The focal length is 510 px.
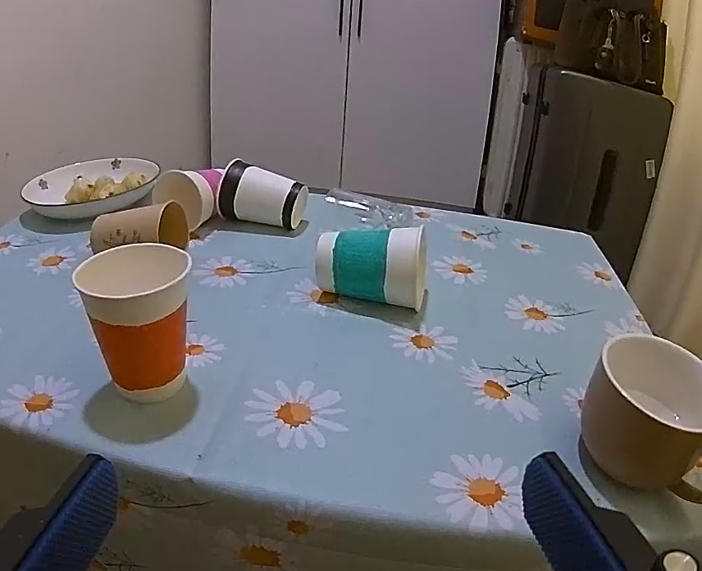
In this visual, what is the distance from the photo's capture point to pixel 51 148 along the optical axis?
0.983 meters

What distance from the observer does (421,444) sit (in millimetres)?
311

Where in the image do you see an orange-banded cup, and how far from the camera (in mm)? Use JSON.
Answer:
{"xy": [141, 325], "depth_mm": 287}

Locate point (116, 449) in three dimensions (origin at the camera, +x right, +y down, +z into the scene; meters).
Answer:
(-0.147, 0.102, 0.279)

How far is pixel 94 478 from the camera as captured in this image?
92mm

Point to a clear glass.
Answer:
(373, 206)

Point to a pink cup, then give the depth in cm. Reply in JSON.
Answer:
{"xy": [193, 192], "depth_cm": 54.1}

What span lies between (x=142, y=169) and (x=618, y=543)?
2.464ft

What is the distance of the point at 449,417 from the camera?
0.335 m

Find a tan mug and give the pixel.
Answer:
(652, 413)

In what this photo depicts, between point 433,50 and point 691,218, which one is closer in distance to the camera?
point 691,218

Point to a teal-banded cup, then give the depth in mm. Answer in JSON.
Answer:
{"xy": [371, 267], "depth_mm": 428}

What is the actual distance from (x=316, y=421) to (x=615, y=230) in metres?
1.231

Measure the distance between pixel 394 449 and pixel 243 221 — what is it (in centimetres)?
38.7

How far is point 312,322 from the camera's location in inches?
16.77

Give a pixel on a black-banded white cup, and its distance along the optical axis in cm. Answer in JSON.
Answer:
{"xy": [262, 194], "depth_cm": 56.7}

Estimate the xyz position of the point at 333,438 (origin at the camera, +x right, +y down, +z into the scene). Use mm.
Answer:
(-11, 97, 310)

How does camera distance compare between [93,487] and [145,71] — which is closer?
[93,487]

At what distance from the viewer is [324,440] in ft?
1.011

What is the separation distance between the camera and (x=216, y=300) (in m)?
0.444

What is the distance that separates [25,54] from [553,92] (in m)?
1.249

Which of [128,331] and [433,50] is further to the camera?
[433,50]

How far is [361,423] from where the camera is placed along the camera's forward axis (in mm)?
324
